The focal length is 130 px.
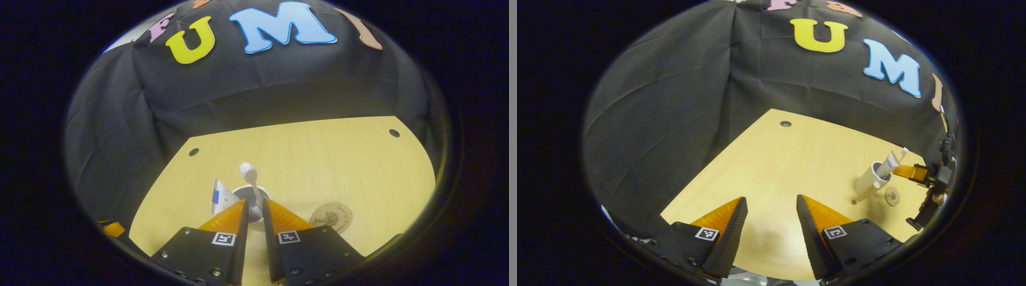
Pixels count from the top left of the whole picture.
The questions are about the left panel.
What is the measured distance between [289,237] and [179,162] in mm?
579

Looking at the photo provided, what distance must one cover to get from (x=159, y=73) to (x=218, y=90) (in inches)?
18.18

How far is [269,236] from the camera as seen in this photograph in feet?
0.27

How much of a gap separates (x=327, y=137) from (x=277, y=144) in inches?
6.46

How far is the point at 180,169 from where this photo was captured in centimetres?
48.5

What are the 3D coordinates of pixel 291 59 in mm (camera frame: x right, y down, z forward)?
(140, -376, 321)

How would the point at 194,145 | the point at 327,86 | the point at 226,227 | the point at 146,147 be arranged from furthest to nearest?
the point at 146,147 > the point at 194,145 > the point at 327,86 > the point at 226,227

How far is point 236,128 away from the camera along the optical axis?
0.64 m

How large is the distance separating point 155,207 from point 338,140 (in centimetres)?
66.0

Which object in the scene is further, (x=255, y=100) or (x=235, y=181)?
(x=255, y=100)

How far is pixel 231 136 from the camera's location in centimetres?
56.6

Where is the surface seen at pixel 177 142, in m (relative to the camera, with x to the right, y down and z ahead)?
(-0.529, -0.107, 0.839)

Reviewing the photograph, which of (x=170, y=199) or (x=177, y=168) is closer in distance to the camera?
(x=170, y=199)

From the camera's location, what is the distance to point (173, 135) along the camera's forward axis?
31.37 inches

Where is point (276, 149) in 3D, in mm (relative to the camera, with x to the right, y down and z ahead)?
(79, -20, 390)

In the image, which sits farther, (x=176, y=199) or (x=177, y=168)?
(x=177, y=168)

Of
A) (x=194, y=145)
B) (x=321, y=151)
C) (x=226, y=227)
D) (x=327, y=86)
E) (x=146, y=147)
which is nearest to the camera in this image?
(x=226, y=227)

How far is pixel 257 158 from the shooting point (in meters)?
0.38

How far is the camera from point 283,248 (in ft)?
0.19

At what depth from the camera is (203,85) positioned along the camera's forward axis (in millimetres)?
509

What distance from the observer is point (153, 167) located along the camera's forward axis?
0.89 metres

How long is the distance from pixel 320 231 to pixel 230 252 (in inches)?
2.42

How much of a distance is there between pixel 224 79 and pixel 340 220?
0.64 m
